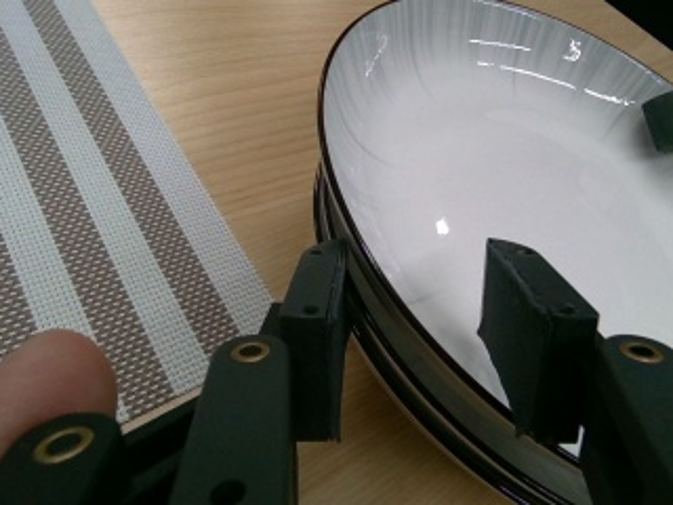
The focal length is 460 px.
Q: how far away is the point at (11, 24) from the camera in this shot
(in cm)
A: 19.1
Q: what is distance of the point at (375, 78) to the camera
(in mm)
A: 149
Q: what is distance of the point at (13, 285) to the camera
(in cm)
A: 13.0
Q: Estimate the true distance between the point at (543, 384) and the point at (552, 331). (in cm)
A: 0.8
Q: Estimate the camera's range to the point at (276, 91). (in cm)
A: 21.3
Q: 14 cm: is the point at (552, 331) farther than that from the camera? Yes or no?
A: no
